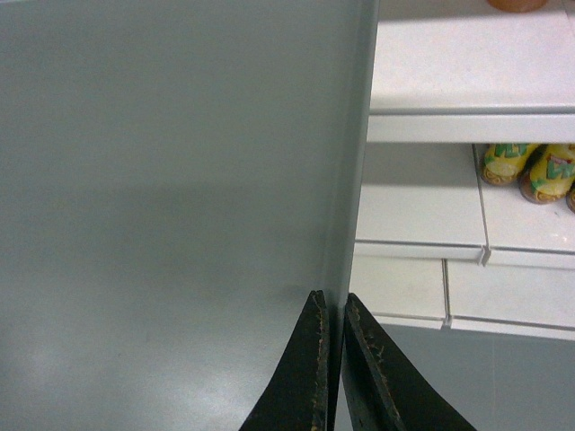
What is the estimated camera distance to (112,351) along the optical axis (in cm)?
11.4

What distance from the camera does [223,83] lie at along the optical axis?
0.143m

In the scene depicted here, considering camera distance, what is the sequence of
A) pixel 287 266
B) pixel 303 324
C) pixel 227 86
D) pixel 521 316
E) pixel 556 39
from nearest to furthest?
pixel 303 324
pixel 287 266
pixel 227 86
pixel 556 39
pixel 521 316

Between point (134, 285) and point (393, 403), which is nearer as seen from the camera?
point (393, 403)

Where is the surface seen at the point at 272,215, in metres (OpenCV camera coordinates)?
(-0.007, -0.003, 0.118)

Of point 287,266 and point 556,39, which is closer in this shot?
point 287,266

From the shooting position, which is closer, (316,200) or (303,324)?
(303,324)

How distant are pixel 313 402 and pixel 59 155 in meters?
0.139

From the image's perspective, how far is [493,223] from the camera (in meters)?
0.585

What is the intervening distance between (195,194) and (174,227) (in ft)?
0.044

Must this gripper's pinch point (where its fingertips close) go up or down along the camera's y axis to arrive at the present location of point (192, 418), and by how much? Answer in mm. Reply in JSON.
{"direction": "down", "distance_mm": 34}

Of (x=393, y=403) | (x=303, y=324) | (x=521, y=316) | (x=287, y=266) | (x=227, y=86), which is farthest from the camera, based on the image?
(x=521, y=316)

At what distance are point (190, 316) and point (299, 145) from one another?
0.222 ft

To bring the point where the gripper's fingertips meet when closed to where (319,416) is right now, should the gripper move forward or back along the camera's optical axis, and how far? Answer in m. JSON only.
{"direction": "back", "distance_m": 0.041}

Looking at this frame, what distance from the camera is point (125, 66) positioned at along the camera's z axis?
0.155 metres

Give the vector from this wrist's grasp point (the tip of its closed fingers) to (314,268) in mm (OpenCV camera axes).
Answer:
(-3, -9, 12)

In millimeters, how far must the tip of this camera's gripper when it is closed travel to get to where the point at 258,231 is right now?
33

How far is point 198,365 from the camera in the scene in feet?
0.353

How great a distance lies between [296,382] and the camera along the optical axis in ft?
0.218

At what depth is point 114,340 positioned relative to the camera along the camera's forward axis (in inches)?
4.55

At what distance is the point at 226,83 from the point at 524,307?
2.596ft

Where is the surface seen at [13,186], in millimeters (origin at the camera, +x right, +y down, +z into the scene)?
(-109, -15, 139)

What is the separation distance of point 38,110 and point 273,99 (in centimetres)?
10.5

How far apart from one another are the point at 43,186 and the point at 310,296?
116 mm

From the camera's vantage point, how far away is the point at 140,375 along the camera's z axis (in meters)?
0.110

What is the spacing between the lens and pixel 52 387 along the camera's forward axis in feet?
0.373

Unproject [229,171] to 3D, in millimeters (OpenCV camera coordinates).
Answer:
(-23, -19, 127)
